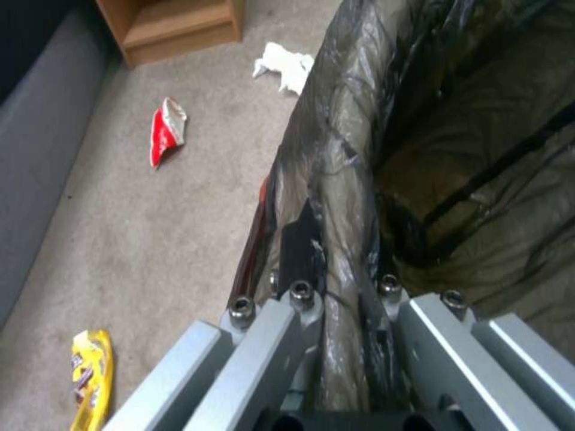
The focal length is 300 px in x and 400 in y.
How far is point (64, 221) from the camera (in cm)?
73.3
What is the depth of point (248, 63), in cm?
91.1
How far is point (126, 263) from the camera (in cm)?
63.8
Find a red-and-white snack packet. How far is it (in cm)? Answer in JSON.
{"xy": [168, 121], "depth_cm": 74.1}
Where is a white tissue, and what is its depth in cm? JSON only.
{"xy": [294, 64], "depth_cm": 82.8}
